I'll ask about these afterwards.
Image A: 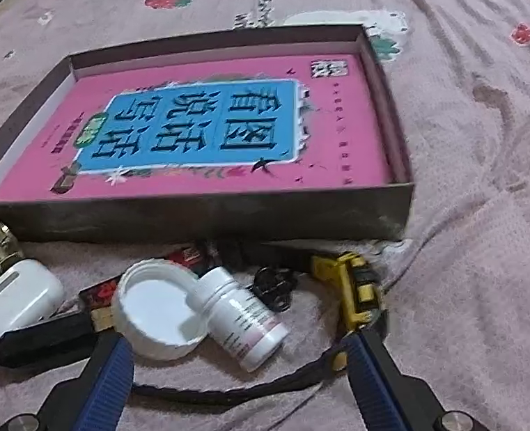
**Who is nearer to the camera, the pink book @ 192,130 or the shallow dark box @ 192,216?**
the shallow dark box

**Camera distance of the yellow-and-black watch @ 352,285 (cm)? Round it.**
~18 centimeters

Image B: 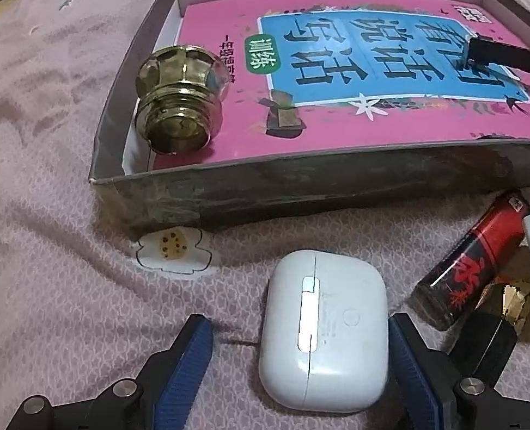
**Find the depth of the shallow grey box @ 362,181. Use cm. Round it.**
~12 centimeters

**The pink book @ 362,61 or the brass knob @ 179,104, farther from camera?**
the pink book

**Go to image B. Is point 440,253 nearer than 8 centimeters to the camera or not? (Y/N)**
N

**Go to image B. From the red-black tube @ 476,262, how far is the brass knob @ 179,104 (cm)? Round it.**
~13 centimeters

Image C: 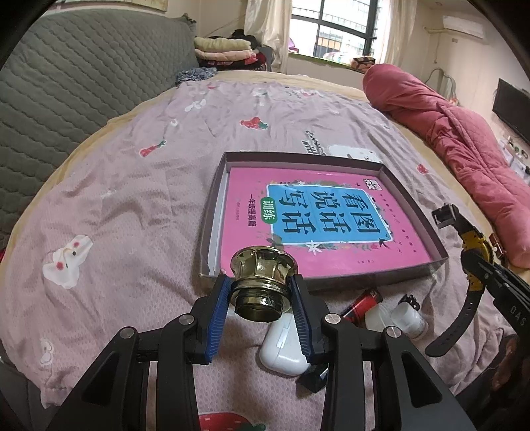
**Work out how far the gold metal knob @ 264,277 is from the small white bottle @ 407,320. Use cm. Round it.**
~17 centimeters

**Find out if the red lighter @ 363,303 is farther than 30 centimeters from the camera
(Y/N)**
N

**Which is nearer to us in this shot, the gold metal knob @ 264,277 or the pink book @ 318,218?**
the gold metal knob

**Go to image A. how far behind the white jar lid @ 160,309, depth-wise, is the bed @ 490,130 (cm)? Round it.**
~10 centimeters

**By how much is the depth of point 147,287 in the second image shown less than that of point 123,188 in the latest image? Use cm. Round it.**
14 centimeters

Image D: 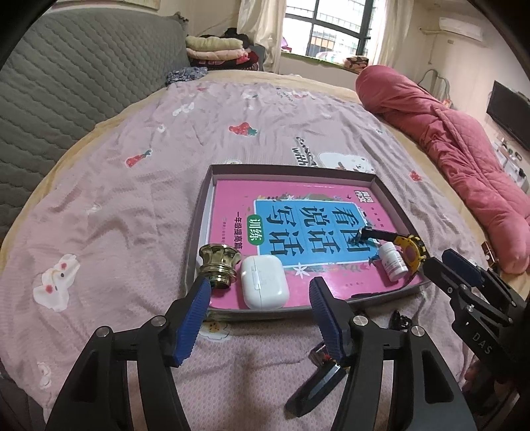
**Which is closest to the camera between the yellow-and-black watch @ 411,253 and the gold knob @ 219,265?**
the gold knob

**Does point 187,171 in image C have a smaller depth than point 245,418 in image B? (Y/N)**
N

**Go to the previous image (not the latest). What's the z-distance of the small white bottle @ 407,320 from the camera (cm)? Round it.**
~15 centimeters

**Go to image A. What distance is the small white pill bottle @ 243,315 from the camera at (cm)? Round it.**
~18 centimeters

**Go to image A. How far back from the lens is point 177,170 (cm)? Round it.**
~28 centimeters

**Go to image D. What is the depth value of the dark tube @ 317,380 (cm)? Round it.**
~14 centimeters

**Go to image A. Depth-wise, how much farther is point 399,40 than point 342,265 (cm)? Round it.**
~21 centimeters

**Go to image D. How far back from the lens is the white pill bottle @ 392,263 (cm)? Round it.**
~21 centimeters

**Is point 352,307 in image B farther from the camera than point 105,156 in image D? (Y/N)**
N

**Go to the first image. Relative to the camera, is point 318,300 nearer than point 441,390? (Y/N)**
N

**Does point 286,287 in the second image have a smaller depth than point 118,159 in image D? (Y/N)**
Y

